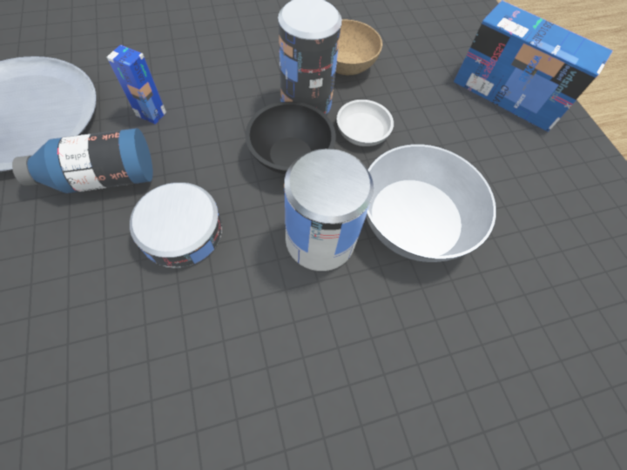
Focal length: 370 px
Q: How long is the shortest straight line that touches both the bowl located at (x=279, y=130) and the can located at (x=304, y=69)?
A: roughly 5 millimetres
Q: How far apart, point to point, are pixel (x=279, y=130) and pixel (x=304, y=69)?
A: roughly 79 millimetres
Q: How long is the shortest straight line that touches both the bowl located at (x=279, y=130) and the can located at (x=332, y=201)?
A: roughly 31 millimetres
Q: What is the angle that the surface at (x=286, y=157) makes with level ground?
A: roughly 0 degrees
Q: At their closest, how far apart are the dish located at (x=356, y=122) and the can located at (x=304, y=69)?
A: roughly 16 millimetres
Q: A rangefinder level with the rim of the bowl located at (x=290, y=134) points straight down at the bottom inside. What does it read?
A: roughly 33 millimetres
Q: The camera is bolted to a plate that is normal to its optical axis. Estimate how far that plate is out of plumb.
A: roughly 63 degrees
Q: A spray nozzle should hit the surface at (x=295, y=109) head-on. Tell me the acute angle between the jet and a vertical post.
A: roughly 70 degrees
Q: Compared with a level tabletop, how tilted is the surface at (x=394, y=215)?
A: roughly 0 degrees
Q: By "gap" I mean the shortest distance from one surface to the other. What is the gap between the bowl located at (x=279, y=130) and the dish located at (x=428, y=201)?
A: roughly 48 millimetres
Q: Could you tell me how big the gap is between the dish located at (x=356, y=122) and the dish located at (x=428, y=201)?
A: roughly 42 millimetres
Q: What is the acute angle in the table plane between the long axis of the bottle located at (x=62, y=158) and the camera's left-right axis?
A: roughly 13 degrees
